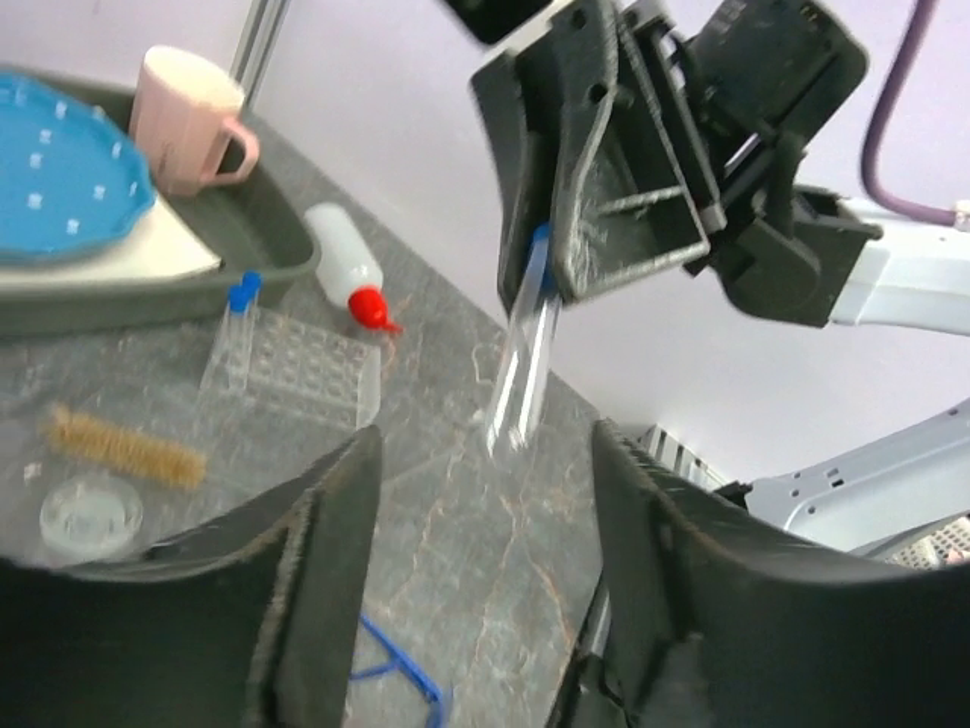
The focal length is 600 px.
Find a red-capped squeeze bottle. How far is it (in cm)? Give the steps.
Pixel: (349, 272)
Endpoints: (321, 286), (375, 259)
Span in pixels = sqrt((375 - 321)**2 + (286 - 259)**2) = 60 px
Physical span ~ 5.9 cm
Depth = focal length * physical span / span in pixels = 600 * 5.9 / 60 = 59.0 cm
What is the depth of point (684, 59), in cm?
26.7
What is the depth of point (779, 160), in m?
0.270
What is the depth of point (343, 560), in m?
0.109
